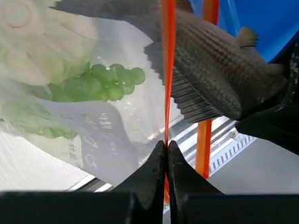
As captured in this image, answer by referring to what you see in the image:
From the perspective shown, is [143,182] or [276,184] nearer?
[143,182]

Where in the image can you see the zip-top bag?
(37,85)

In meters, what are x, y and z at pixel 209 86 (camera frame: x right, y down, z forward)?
(0.042, -0.019, 0.185)

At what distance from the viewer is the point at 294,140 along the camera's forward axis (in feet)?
0.58

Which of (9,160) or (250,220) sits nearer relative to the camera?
(250,220)

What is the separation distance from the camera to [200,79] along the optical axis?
7.24 inches

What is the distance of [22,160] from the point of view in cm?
32.6

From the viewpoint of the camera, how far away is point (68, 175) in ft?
1.19

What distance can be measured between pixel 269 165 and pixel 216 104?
1.653 ft

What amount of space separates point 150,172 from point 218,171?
454mm

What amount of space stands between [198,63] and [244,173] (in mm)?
459

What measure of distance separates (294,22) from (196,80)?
239mm

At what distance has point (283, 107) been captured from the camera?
161mm

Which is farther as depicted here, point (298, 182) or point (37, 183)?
point (298, 182)

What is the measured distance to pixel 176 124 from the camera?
1.429ft

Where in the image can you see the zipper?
[165, 37]

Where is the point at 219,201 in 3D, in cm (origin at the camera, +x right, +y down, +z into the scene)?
(0.9, 1.1, 3.3)

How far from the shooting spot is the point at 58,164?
35.0 cm

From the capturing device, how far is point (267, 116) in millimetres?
175
